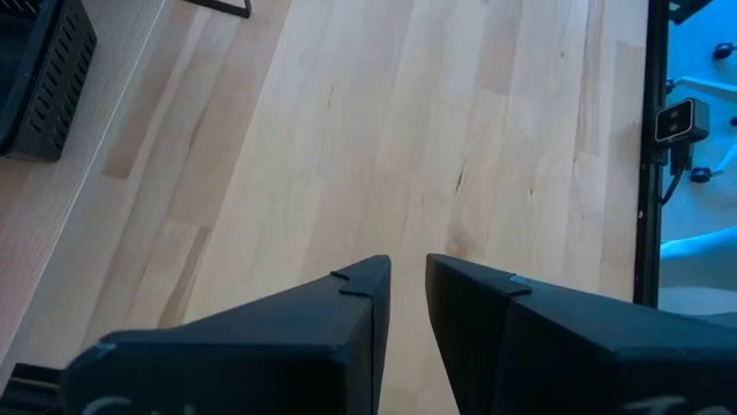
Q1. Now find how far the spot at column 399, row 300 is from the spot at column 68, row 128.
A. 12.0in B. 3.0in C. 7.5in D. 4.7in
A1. A.

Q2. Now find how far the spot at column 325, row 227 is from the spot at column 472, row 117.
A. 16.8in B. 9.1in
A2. B.

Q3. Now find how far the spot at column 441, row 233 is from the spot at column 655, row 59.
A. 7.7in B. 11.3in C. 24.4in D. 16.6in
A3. D.

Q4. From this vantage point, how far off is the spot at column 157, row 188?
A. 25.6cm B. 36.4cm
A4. B.

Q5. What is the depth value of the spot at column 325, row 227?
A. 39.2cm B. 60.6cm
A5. A.

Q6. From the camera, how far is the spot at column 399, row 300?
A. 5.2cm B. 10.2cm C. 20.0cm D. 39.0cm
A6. D.

